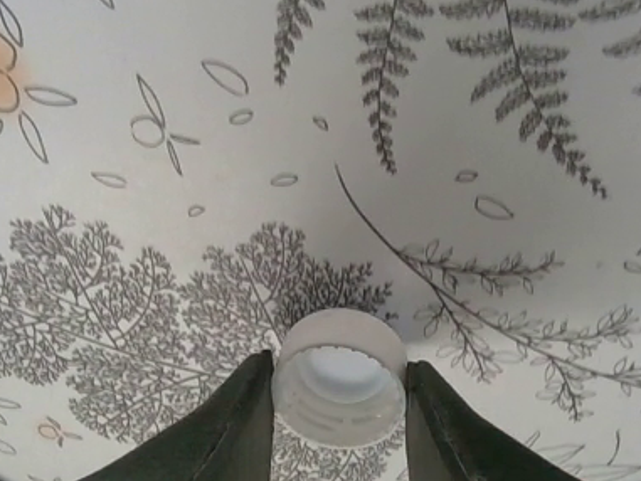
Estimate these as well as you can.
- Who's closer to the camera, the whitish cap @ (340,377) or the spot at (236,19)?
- Going with the spot at (236,19).
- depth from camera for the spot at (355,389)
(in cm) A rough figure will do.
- 15 cm, roughly.
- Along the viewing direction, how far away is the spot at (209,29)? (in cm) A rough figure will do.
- 13 cm or so.
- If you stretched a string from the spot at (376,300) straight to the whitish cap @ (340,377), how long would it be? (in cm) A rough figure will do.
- About 2 cm, straight-line.
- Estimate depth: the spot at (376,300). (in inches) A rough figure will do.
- It's about 6 in away.
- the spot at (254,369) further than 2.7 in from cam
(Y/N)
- Y
